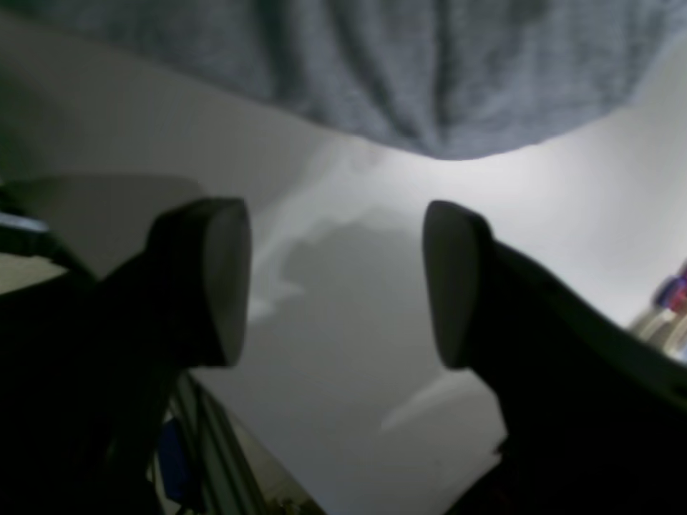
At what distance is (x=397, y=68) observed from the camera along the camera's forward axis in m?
0.155

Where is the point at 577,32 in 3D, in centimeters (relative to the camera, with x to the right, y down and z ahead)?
(11.8, -11.4, 20.0)

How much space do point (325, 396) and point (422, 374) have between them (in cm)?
9.8

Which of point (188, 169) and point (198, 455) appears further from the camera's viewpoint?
point (198, 455)

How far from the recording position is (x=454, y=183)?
0.212m

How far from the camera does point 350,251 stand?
196mm

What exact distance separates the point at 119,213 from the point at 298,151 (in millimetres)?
66

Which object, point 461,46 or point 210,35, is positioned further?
point 461,46

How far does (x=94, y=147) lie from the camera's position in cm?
11.2

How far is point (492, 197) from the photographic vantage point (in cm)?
23.9

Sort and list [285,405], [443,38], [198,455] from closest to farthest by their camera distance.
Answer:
[443,38]
[285,405]
[198,455]

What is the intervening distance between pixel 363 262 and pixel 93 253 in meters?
0.122

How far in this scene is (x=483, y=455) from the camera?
549mm

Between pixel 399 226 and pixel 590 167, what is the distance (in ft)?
0.590

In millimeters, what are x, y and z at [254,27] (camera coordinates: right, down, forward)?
(-27, -70, 119)

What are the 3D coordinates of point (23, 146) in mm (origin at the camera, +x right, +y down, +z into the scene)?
(-86, -30, 103)

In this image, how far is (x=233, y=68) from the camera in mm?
122

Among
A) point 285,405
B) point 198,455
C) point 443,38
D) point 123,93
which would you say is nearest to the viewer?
point 123,93

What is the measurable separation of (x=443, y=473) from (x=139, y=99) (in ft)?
1.736

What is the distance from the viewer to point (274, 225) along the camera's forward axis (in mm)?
161

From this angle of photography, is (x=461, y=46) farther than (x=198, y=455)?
No

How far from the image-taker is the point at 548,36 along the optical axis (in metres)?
0.190

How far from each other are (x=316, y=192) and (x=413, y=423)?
0.278 meters
